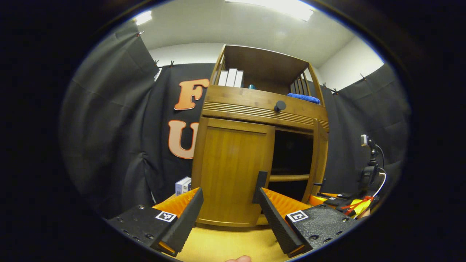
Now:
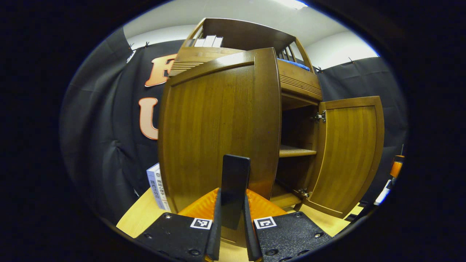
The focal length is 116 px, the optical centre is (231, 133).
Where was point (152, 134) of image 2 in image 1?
[180, 153]
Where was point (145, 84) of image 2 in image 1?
[175, 107]
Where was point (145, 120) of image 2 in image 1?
[174, 140]
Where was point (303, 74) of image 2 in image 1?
[312, 109]
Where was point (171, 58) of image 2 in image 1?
[197, 83]
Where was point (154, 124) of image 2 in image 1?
[182, 145]
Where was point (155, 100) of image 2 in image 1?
[184, 124]
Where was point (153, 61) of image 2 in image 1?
[180, 84]
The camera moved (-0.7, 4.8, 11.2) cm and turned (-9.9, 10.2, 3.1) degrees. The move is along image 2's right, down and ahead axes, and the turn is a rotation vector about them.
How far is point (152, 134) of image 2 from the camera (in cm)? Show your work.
Same point in image 1: (180, 153)
Lens distortion: too large to triangulate
Estimated depth: about 66.9 cm
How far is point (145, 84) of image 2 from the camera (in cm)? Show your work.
Same point in image 1: (175, 107)
Lens distortion: too large to triangulate
Estimated depth: about 61.0 cm
